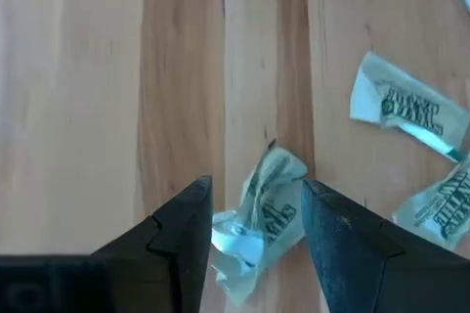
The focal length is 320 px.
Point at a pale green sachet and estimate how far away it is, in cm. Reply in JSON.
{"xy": [394, 102], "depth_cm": 15.2}
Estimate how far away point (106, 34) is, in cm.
16.4
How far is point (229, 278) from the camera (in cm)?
14.3
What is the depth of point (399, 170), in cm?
15.2
